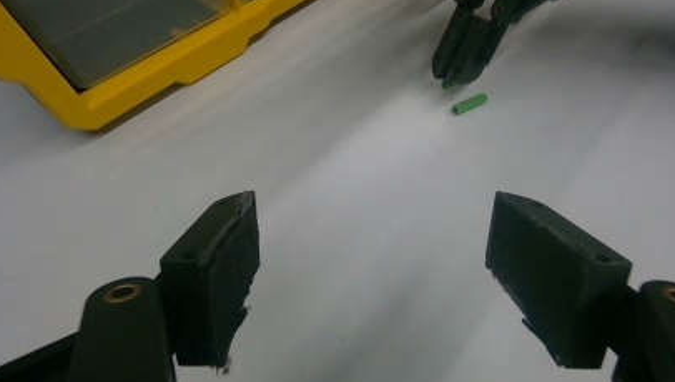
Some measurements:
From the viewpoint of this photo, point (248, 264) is 9 centimeters away.
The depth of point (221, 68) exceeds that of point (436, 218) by 7 centimeters.
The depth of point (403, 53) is 27 centimeters.
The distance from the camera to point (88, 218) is 21 centimeters.
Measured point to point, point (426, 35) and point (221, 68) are 16 centimeters apart.
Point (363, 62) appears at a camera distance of 26 centimeters.
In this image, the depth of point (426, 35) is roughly 28 centimeters.
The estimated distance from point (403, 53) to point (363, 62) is 3 centimeters.
